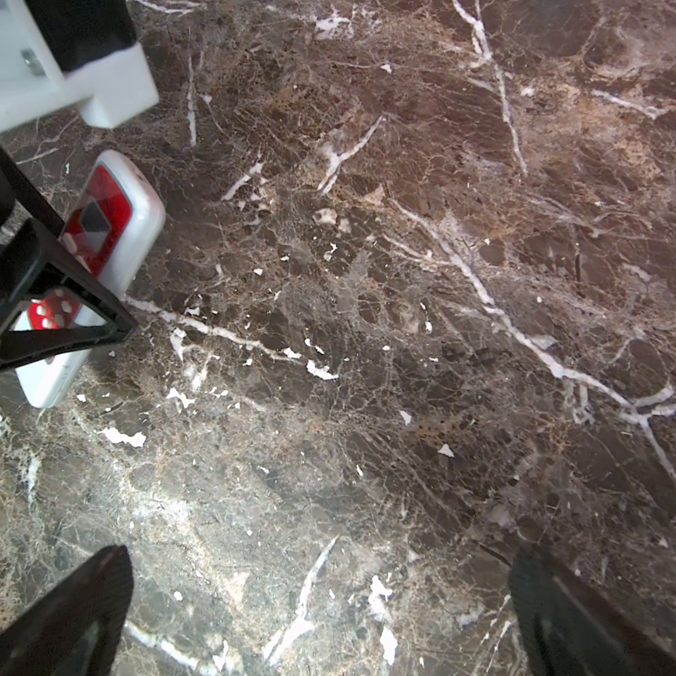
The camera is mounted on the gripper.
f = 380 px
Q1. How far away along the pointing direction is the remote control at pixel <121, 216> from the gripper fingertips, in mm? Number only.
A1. 127

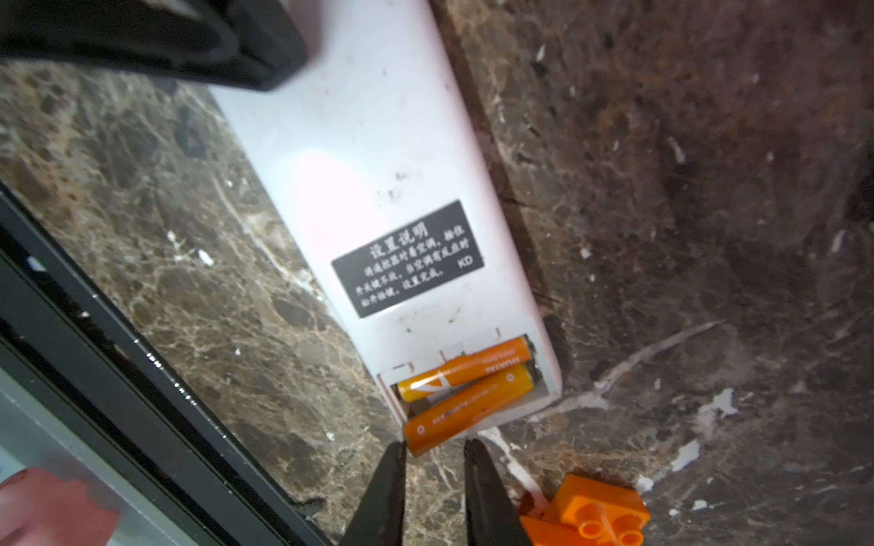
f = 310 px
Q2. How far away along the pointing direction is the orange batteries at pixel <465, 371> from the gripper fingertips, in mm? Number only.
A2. 8

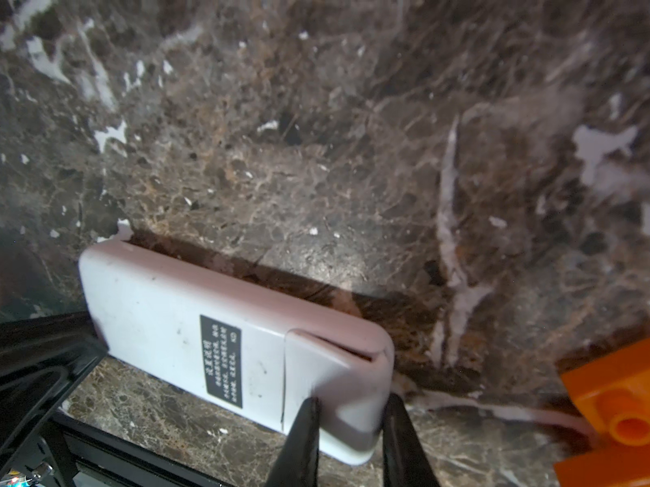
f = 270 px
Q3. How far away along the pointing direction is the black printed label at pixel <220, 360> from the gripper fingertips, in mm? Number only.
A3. 11

